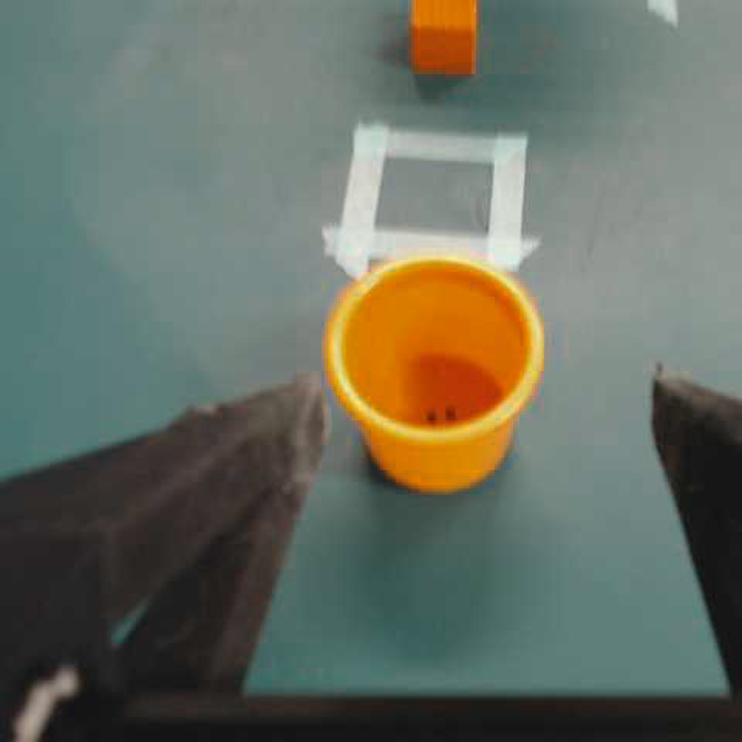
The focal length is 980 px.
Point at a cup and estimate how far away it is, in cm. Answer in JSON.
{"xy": [436, 368], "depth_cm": 31.5}
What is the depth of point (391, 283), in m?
0.281
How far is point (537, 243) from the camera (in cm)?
35.6
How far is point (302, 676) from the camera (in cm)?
27.2
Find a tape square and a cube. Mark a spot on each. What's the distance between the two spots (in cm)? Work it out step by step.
Tape square: pixel (433, 198), depth: about 36.6 cm
Cube: pixel (442, 33), depth: about 38.0 cm
Difference in the image plane: about 6.6 cm
Depth difference = 38.0 - 36.6 = 1.4 cm
Total distance = sqrt(difference in the image plane^2 + depth difference^2) = sqrt(6.6^2 + 1.4^2) = 6.7 cm
